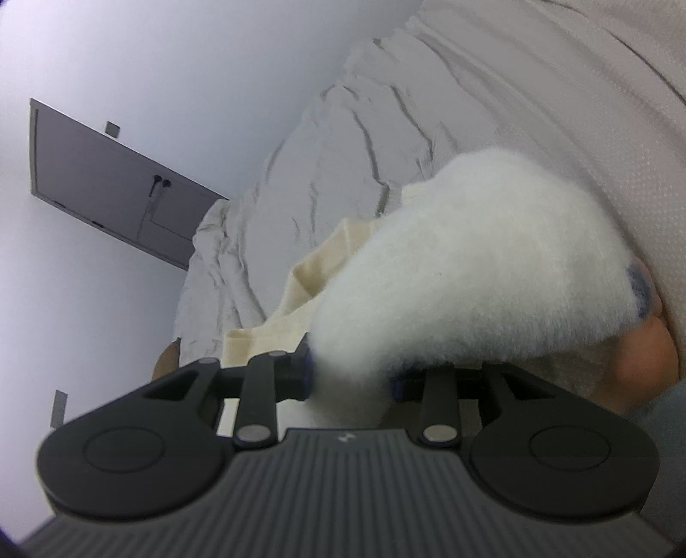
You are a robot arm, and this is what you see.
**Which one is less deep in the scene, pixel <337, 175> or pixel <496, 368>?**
pixel <496, 368>

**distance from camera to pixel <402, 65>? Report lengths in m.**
0.50 m

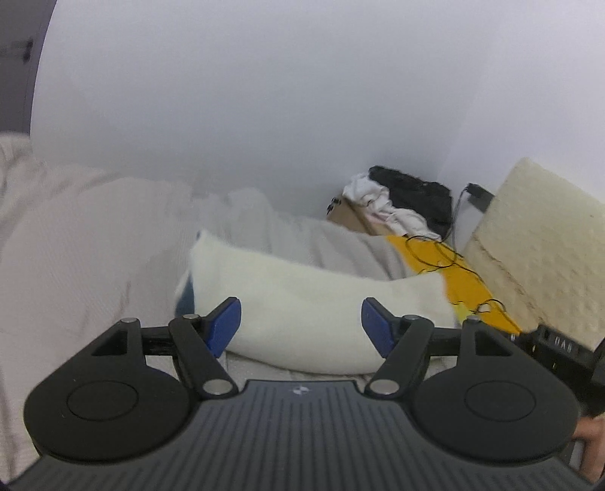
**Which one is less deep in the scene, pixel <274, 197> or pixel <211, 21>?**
pixel <211, 21>

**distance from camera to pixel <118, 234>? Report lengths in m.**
0.50 m

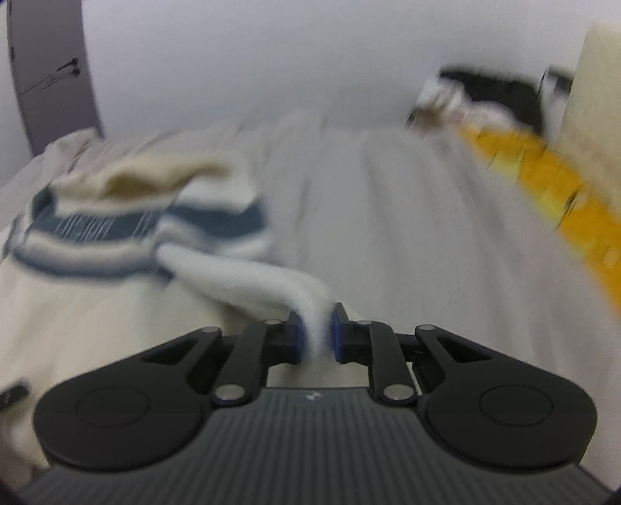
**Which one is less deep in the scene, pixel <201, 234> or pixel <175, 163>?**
pixel <201, 234>

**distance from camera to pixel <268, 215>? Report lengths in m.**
0.42 m

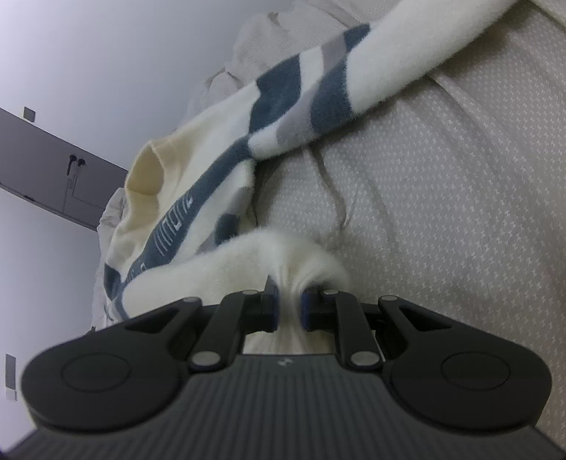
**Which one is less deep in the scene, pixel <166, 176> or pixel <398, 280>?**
pixel <398, 280>

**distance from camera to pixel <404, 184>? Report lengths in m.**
0.16 m

